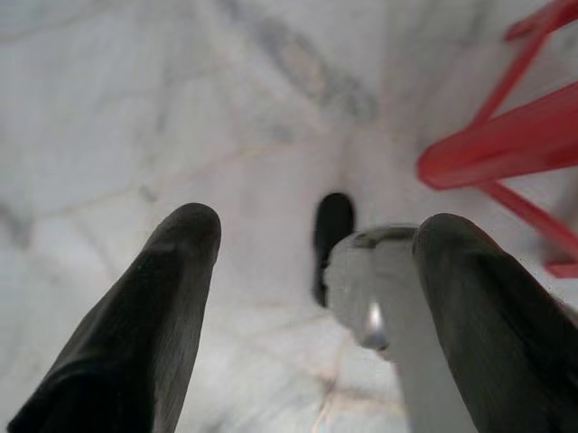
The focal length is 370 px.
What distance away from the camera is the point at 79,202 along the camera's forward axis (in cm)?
64.9

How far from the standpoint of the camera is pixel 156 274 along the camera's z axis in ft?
0.218

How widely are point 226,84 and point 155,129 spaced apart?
14.9 centimetres

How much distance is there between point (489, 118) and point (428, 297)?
539mm

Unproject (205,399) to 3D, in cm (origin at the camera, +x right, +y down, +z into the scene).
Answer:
(-15.6, 32.9, 65.7)

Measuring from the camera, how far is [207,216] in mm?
99

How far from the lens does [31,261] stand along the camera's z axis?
2.130 feet

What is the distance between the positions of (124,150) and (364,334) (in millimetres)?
582

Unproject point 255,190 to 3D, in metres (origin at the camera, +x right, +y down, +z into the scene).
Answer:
(-0.066, -0.045, 0.654)

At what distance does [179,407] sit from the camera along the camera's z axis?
2.88 inches

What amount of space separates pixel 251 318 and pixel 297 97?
1.324ft

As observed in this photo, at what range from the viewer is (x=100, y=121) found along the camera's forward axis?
0.652 meters

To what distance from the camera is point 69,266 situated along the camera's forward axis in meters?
0.649

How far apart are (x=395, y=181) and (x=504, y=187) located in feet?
0.583

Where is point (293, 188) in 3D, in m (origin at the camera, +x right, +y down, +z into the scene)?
(0.001, -0.049, 0.655)

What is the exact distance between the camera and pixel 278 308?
660 mm

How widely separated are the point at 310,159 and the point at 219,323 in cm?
33.6

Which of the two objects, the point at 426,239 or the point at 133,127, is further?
the point at 133,127

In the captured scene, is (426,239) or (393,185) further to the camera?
(393,185)

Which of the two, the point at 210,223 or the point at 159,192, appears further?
the point at 159,192

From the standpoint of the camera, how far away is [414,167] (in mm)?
651
